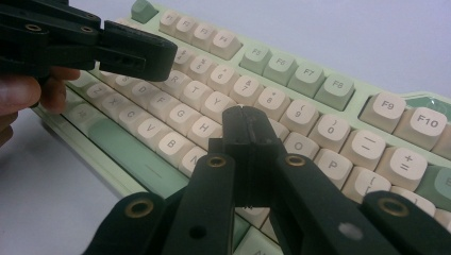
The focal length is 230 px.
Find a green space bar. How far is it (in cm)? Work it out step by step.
Location: (154, 172)
Edges: (127, 170), (145, 147)
Size in the image = sqrt((145 - 127)^2 + (170 - 147)^2) = 29 px
Physical size ≈ 1.7 cm
Depth = focal length * physical size / size in the image = 230 * 1.7 / 29 = 13.5 cm
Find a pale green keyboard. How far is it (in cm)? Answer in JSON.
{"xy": [138, 124], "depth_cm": 14.6}
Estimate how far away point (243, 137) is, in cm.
6.9
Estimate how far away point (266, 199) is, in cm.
7.4
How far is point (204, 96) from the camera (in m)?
0.15
